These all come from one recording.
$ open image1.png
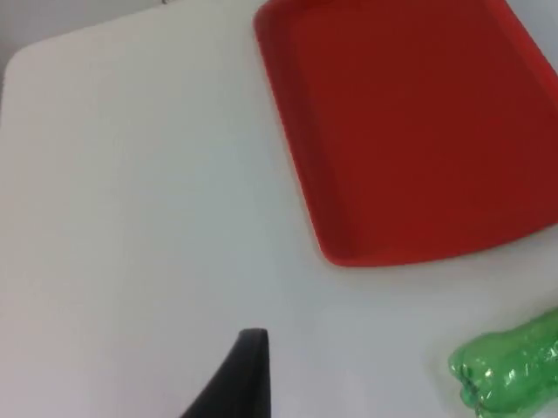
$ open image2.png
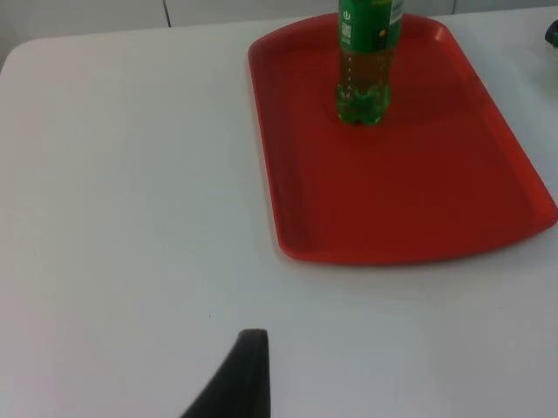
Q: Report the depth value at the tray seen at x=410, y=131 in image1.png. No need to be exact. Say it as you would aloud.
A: five hundred four millimetres
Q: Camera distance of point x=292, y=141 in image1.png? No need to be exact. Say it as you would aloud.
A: five hundred twelve millimetres
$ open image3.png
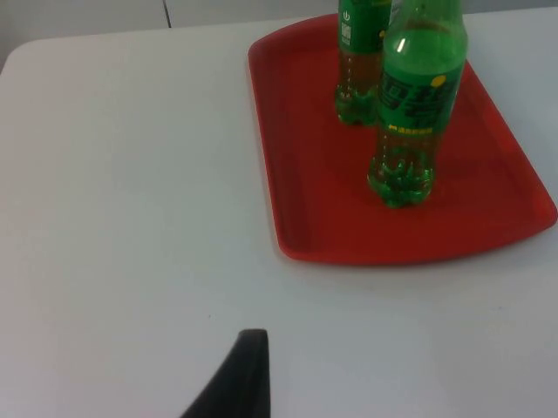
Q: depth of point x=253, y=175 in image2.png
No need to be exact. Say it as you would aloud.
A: five hundred forty-five millimetres
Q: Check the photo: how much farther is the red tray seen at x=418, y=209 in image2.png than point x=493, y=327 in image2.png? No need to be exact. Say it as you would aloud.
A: seventy-seven millimetres
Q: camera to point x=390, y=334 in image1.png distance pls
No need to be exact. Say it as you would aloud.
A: four hundred twenty-two millimetres
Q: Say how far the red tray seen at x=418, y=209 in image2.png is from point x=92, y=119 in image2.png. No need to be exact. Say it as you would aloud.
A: three hundred seventy-three millimetres
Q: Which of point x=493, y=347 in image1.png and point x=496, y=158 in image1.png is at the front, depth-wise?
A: point x=493, y=347 in image1.png
